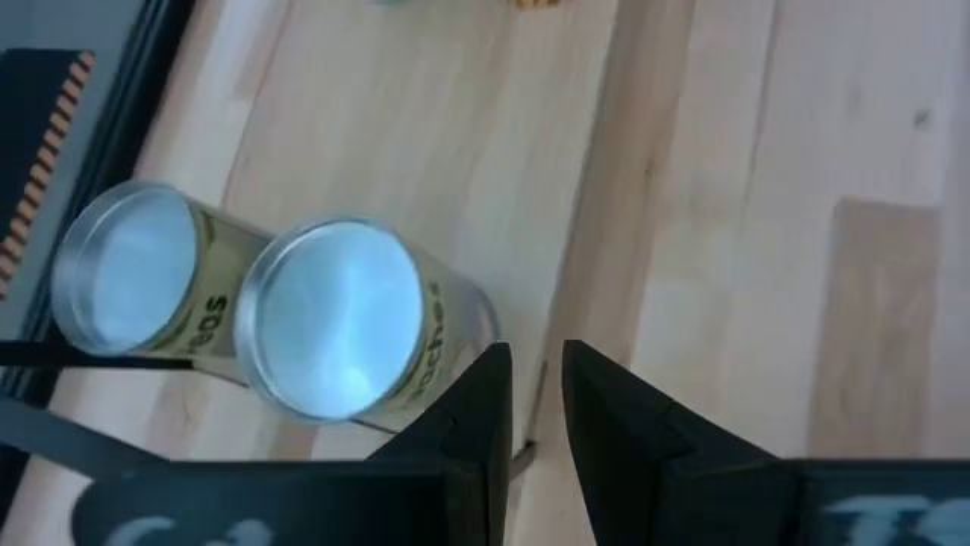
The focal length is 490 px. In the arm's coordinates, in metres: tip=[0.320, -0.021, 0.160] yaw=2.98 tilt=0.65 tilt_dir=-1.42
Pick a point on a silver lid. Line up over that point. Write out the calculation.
Silver lid: at (331, 304)
Going straight down, the gripper lands at: (581, 393)
Offset right in the image ≈ -0.071 m
Offset up in the image ≈ 0.024 m
Image right, in the arm's axes = (cos(yaw), sin(yaw)) = (cos(2.98), sin(2.98)) = (-0.987, 0.161)
Image up, in the arm's axes = (-sin(yaw), cos(yaw)) = (-0.161, -0.987)
Move = offset right × image right + offset up × image up = -0.071 × (-0.987, 0.161) + 0.024 × (-0.161, -0.987) = (0.066, -0.035) m
Target = tip + move = (0.320, -0.021) + (0.066, -0.035) = (0.386, -0.056) m
Length of the move = √(0.066² + (-0.035)²) = 0.075 m
Lined up to begin with (within 0.02 m)? 0.075 ≥ 0.02, so no
